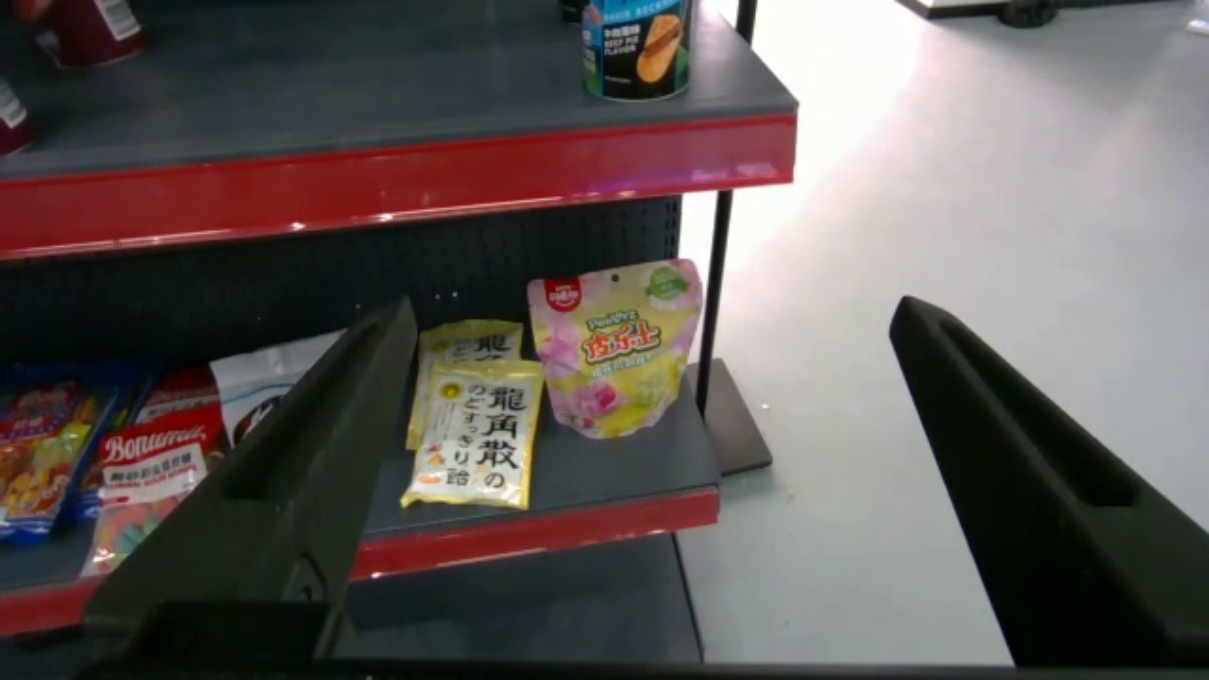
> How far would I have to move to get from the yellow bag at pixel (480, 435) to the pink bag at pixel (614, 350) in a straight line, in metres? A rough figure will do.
Estimated: 0.18m.
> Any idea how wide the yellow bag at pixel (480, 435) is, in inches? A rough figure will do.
It's about 5in across.
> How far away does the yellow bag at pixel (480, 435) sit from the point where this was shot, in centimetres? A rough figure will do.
Somewhere near 70cm.
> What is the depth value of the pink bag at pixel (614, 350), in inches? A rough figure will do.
About 25in from the camera.
